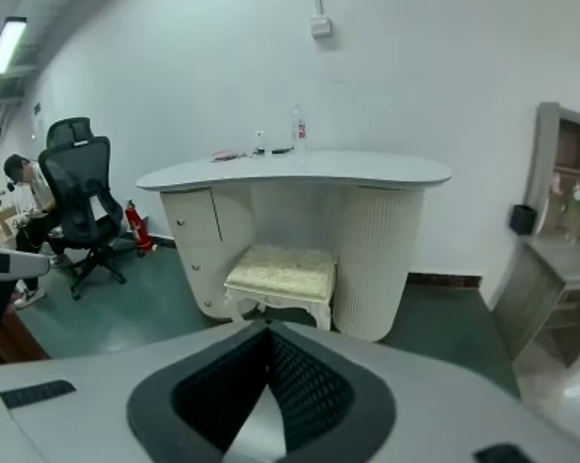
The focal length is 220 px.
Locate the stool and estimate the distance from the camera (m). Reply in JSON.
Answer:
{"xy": [282, 275], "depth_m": 0.718}

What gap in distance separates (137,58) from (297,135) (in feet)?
4.09

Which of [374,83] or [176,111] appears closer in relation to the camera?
[374,83]

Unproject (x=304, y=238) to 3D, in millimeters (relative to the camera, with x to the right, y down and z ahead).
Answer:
(81, 40, 1212)

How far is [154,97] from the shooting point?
42.79 inches

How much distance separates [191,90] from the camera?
1.01 metres

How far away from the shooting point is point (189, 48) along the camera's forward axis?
0.90 metres

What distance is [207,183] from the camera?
2.110 ft

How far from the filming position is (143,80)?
1.05m

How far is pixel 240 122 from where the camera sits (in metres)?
1.03

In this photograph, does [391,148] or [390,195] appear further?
[391,148]

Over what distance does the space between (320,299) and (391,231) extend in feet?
0.96

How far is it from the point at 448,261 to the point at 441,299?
214 millimetres

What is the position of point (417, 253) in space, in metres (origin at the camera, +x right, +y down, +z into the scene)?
(0.685, 0.121, 1.109)

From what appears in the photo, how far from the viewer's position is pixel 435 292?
45.43 inches

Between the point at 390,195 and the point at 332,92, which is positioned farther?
the point at 332,92

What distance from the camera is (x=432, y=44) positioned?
66.1 centimetres

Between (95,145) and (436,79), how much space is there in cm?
186.5
